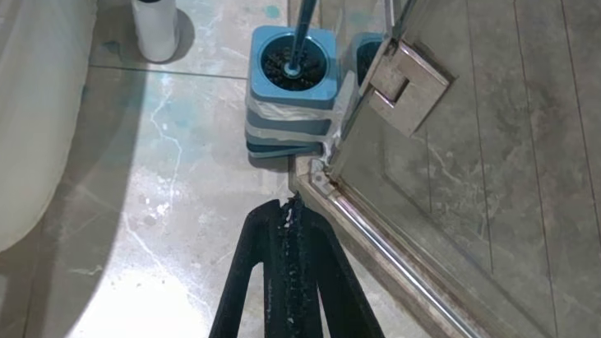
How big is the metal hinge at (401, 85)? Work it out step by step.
Physical span ~ 6.6 cm
Opposite edges: (373, 64), (431, 108)
Span in pixels = sqrt((431 - 373)**2 + (108 - 64)**2) = 73 px
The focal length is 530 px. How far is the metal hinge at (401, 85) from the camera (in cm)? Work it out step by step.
Distance from the camera = focal length * physical span / span in pixels = 530 * 6.6 / 73 = 47.9 cm
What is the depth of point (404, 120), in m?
0.490
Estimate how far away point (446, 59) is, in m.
0.414
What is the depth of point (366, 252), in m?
0.705
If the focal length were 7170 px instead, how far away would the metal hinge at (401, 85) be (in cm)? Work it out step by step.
Distance from the camera = focal length * physical span / span in pixels = 7170 * 6.6 / 73 = 648.2 cm
